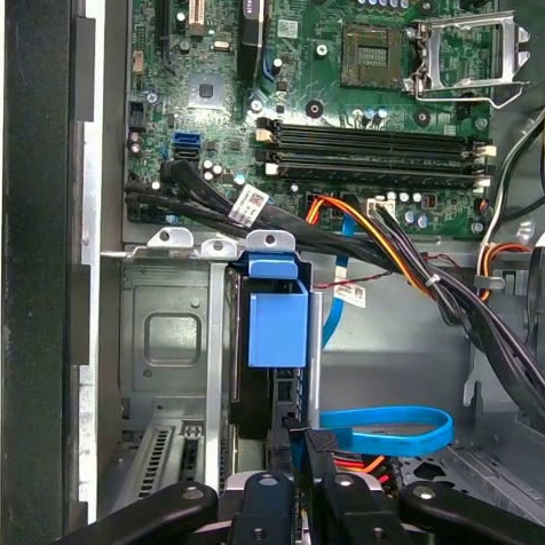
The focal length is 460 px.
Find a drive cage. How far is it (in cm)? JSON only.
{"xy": [174, 340], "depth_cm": 31.1}
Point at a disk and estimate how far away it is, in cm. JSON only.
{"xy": [254, 391], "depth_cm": 16.6}
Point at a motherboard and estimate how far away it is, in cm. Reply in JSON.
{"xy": [363, 97], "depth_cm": 30.6}
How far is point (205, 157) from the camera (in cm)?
29.4
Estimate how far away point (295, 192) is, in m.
0.299
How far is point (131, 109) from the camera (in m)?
0.281
